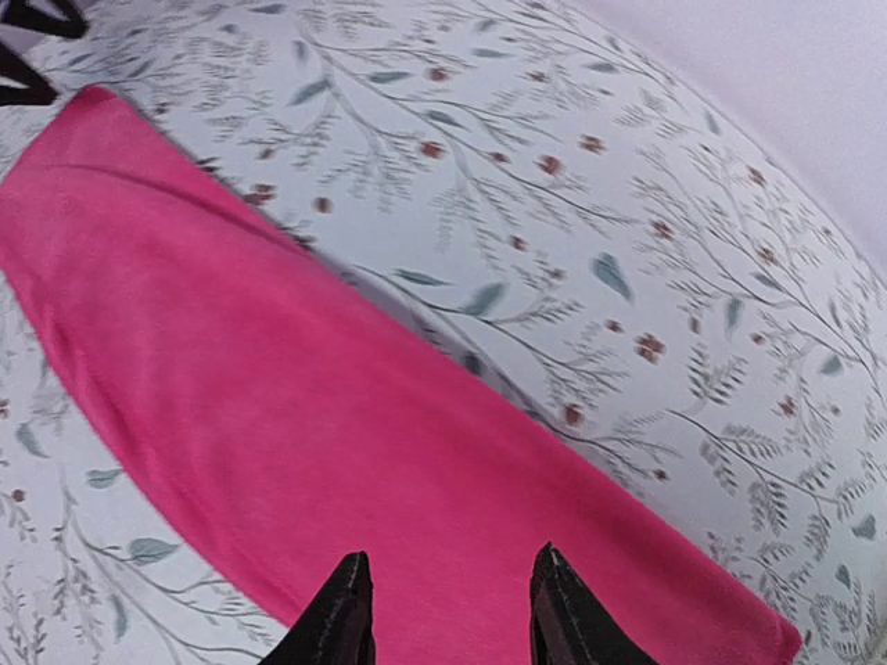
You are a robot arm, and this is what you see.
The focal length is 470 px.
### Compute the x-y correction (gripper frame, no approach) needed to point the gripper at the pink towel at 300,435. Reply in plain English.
The in-plane displacement from the gripper axis to the pink towel at 300,435 amounts to 3 inches left and 2 inches down.

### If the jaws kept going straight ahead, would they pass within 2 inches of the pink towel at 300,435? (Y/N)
N

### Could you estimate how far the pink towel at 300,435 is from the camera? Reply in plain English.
The range from the camera to the pink towel at 300,435 is 8 inches.

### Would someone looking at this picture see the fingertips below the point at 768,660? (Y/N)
N.

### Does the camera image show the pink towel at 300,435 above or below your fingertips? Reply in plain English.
The pink towel at 300,435 appears above the fingertips in the camera image.

